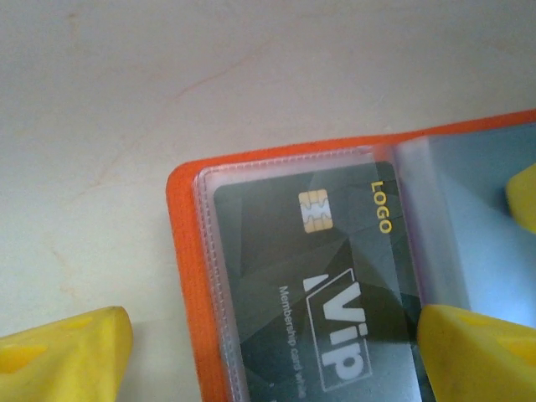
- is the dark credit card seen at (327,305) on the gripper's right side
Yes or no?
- Yes.
